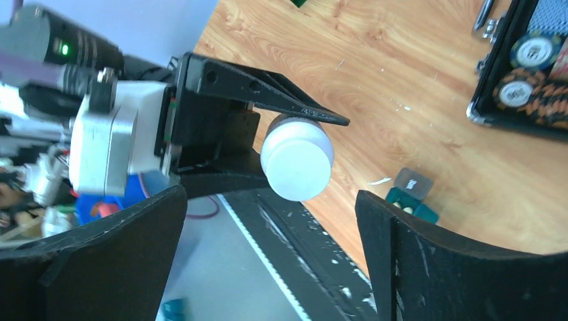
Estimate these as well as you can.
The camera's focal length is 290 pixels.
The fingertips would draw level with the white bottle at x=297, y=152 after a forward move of 3.0 centimeters.
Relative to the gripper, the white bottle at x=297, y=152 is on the right.
